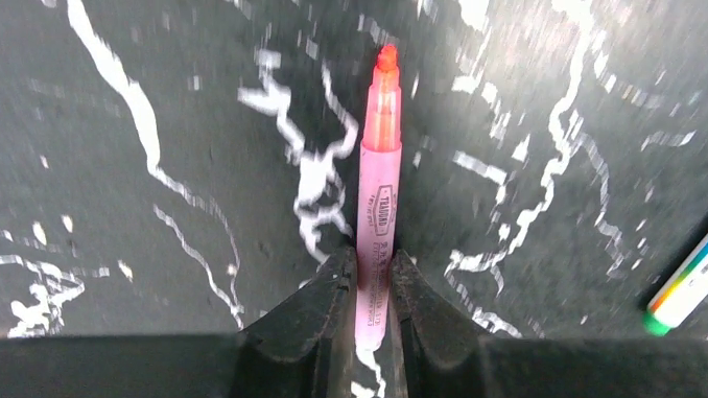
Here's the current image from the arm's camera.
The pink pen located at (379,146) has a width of 0.4 in.
